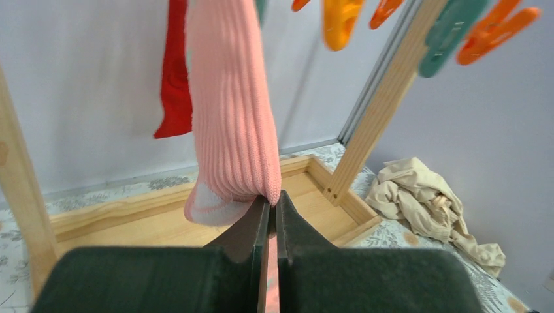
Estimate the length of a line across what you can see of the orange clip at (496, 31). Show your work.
Real span ≈ 2.5 cm
Edge pixels: (486, 17), (503, 42)
Apparent span = sqrt((503 - 486)^2 + (42 - 17)^2) = 30 px
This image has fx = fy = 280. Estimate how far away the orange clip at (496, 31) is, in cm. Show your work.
Distance from the camera = focal length * real span / apparent span = 280 * 2.5 / 30 = 23.3 cm
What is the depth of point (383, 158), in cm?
88.8
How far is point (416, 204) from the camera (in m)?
0.675
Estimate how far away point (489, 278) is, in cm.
63.3
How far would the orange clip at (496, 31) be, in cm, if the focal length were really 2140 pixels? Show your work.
Distance from the camera = focal length * real span / apparent span = 2140 * 2.5 / 30 = 178.3 cm
